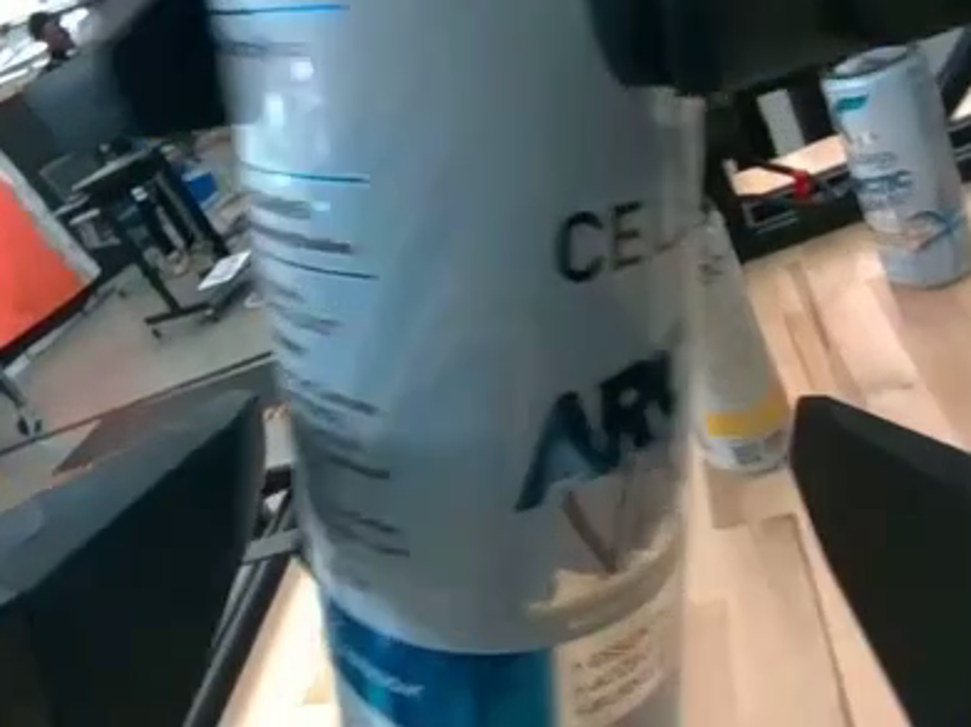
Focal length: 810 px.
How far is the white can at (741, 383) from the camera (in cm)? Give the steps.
True size ≈ 12.8 cm
Edges: (734, 248), (746, 471)
Size in pixels = √((746 − 734)² + (471 − 248)²) = 223 px
Depth = focal length × true size / size in pixels = 810 × 12.8 / 223 = 46.5 cm
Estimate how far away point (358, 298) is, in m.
0.09
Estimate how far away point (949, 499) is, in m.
0.08
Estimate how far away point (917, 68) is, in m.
0.46
